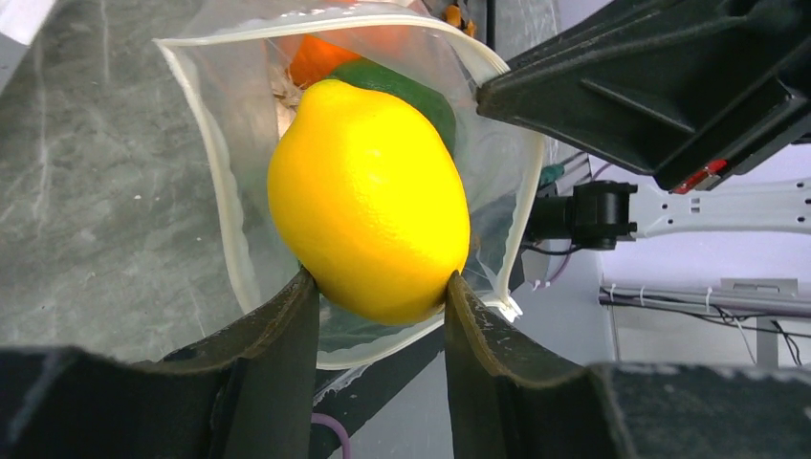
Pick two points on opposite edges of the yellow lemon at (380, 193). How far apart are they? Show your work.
Actual size ≈ 6.5 cm
Endpoints: (274, 153), (469, 228)
Apparent size = sqrt((469 - 274)^2 + (228 - 153)^2) = 209 px
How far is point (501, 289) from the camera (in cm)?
22.9
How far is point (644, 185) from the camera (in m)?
0.488
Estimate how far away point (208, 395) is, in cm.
5.6
